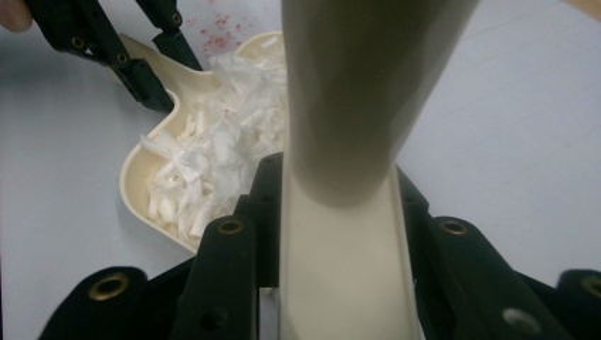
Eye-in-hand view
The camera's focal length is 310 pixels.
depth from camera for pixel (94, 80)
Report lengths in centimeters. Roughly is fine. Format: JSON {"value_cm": 23}
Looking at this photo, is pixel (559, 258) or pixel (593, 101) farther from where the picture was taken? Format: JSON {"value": "pixel (593, 101)"}
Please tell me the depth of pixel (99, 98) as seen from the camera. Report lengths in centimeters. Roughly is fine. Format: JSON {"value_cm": 23}
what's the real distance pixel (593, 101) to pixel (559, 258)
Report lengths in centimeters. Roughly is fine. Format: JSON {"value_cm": 14}
